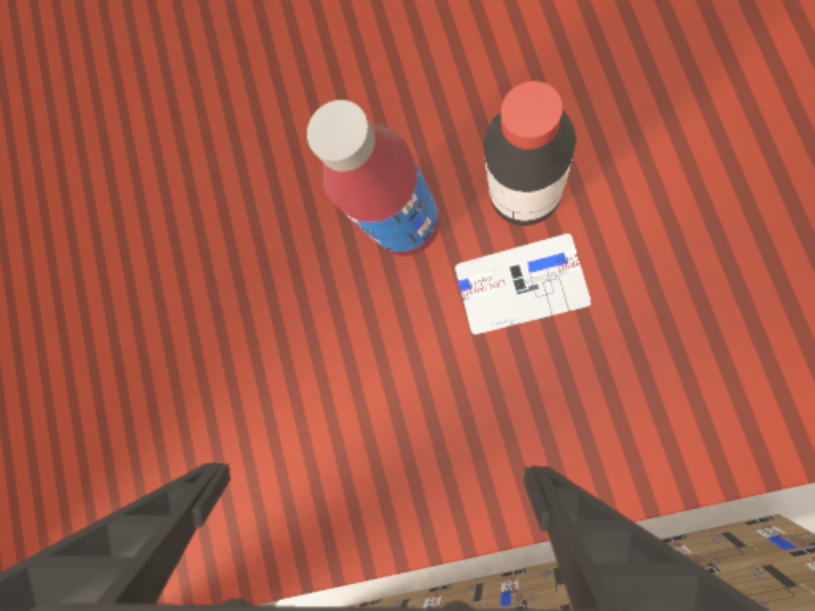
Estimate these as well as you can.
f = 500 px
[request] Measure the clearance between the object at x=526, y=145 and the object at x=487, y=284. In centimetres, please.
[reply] 1.3
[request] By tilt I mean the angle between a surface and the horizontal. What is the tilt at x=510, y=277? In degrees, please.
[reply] 0
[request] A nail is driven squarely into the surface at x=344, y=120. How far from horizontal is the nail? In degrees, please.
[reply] 90
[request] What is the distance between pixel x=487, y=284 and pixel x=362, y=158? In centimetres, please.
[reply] 15.9
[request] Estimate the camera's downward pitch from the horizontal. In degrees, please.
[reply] 76
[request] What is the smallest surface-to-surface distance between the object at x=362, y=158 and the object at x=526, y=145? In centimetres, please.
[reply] 4.0
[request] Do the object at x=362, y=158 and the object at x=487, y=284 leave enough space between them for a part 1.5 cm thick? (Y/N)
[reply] Y
